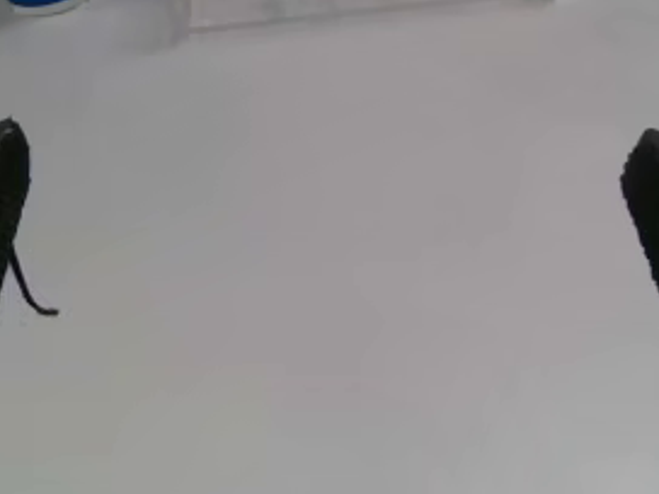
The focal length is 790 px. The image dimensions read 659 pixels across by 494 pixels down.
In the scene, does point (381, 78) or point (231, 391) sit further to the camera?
point (381, 78)

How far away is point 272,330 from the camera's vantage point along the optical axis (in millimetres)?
313

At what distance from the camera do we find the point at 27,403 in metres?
0.295

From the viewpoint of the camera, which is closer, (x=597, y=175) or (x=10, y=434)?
(x=10, y=434)

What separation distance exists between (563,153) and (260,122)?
0.150m

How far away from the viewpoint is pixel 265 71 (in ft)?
1.449

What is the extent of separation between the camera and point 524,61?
434mm

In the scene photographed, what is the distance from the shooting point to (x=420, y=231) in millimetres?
347

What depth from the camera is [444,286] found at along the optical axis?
0.324 m

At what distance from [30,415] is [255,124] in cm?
18.7

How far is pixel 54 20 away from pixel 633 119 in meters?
0.362

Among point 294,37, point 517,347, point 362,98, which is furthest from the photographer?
point 294,37

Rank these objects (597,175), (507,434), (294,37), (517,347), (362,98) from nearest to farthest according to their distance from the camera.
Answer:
(507,434) → (517,347) → (597,175) → (362,98) → (294,37)

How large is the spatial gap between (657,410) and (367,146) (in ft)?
0.577

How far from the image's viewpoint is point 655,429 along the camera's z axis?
0.279 metres

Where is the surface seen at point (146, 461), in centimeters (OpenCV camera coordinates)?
(-6.5, 7.5, 27.7)

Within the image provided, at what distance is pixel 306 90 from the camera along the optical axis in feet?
1.394

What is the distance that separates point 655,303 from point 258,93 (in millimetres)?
224

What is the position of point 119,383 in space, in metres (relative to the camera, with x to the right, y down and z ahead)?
(-0.081, 0.052, 0.299)

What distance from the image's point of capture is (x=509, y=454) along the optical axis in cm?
27.4

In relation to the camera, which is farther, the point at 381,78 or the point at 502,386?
the point at 381,78

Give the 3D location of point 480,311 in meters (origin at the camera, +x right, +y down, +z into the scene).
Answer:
(0.058, 0.024, 0.316)

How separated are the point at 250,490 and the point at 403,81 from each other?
0.797 feet
